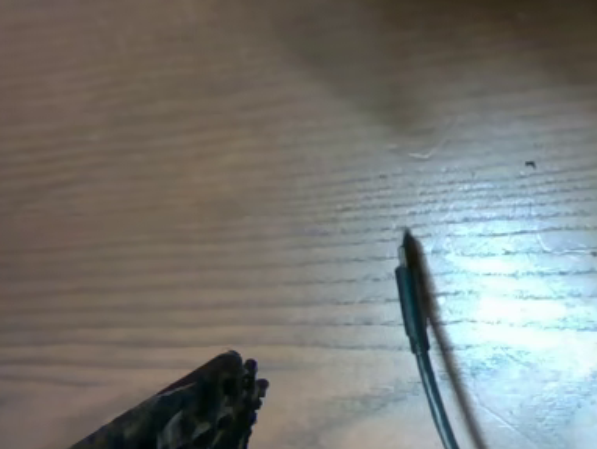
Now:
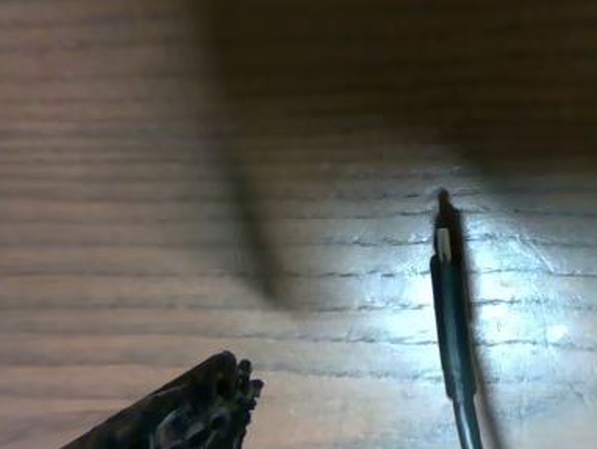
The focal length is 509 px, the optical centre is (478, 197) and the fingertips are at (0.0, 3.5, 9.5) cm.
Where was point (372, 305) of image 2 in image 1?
[368, 300]
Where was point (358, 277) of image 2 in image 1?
[357, 282]
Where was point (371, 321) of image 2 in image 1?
[368, 310]
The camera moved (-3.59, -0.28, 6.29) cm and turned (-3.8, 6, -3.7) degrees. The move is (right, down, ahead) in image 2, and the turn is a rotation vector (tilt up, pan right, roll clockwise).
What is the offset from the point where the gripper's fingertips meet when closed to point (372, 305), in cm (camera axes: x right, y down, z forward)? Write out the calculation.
In image 1: (368, 300)
Lens distortion: small
Corrected for the turn = (368, 300) rotated by (3.8, -6, 3.7) degrees = (307, 259)
Shift in x = 307 - 372 = -65 px
Pixels from centre = 307 - 478 = -171 px
Depth = (focal length * move right - pixels from centre * move ahead) / shift = (509 * (-3.59) - (-171) * 6.29) / (-65) = (-1827.31 - (-1075.59)) / (-65) = -751.72 / (-65) = 11.6 cm
Right of the camera = (x - centre x) * depth / focal length = (372 - 478) * 11.6 / 509 = -2.4 cm
Down from the camera = (y - centre y) * depth / focal length = (305 - 197) * 11.6 / 509 = 2.5 cm
From the fingertips = (right, down, depth) - fingertips = (-2.4, 2.5, 11.6) - (0.0, 3.5, 9.5) = (-2.4, -1.0, 2.1) cm
Would the fingertips close on that exact spot? no
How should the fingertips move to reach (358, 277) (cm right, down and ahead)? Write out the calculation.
In image 1: (357, 282)
Lens distortion: small
Corrected for the turn = (357, 282) rotated by (3.8, -6, 3.7) degrees = (296, 240)
Shift in x = 296 - 358 = -62 px
Pixels from centre = 296 - 478 = -182 px
Depth = (focal length * move right - pixels from centre * move ahead) / shift = (509 * (-3.59) - (-182) * 6.29) / (-62) = (-1827.31 - (-1144.78)) / (-62) = -682.53 / (-62) = 11.0 cm
Right of the camera = (x - centre x) * depth / focal length = (358 - 478) * 11.0 / 509 = -2.6 cm
Down from the camera = (y - centre y) * depth / focal length = (277 - 197) * 11.0 / 509 = 1.7 cm
From the fingertips = (right, down, depth) - fingertips = (-2.6, 1.7, 11.0) - (0.0, 3.5, 9.5) = (-2.6, -1.8, 1.5) cm
Would the fingertips close on that exact spot? no
